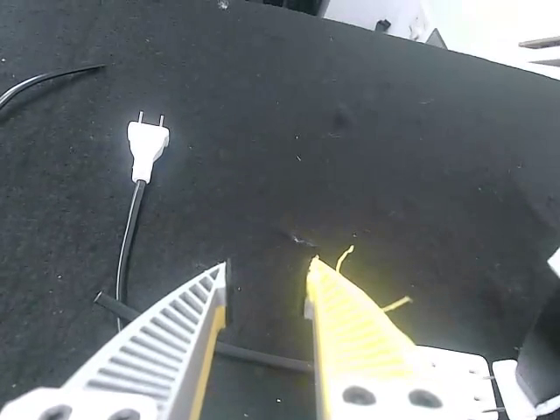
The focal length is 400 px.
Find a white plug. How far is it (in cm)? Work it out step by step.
Location: (149, 139)
Endpoints: (130, 147), (164, 147)
Apparent size = 164 - 130 = 34 px
Real size ≈ 1.9 cm
Depth = focal length · real size / apparent size = 400 · 1.9 / 34 = 22.4 cm
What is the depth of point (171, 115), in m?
0.267
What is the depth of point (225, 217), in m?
0.228
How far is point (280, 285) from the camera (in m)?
0.211
